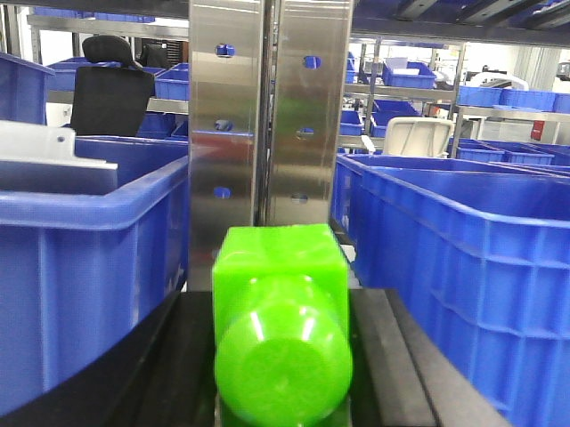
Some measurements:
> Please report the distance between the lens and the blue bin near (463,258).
approximately 32.1 cm
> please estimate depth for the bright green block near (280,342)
approximately 8.2 cm
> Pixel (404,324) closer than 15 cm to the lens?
yes
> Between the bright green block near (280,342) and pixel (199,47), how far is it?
approximately 24.0 cm
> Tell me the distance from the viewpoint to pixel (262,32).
approximately 28.3 cm
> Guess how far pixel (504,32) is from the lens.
approximately 106.1 cm
